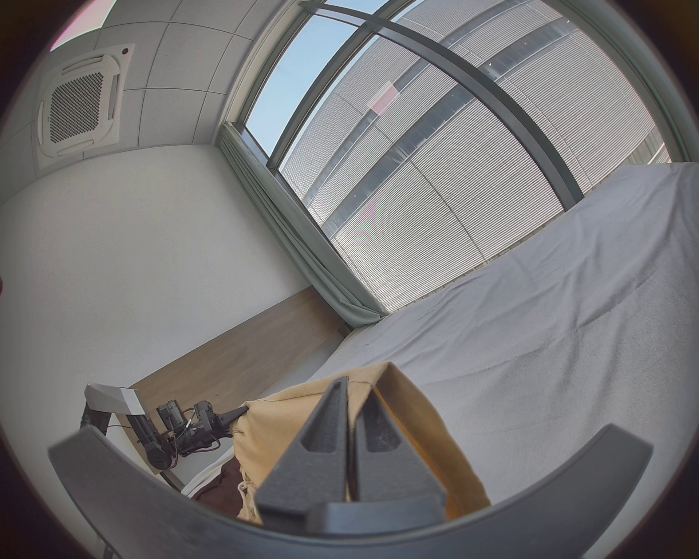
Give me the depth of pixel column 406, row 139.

0.92 metres.

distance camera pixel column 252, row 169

1.36 metres.

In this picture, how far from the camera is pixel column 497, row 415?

0.20 metres.

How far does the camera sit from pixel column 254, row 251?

1.31 metres.

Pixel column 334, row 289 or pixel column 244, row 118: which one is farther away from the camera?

Pixel column 244, row 118.

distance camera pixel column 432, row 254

1.05 metres.

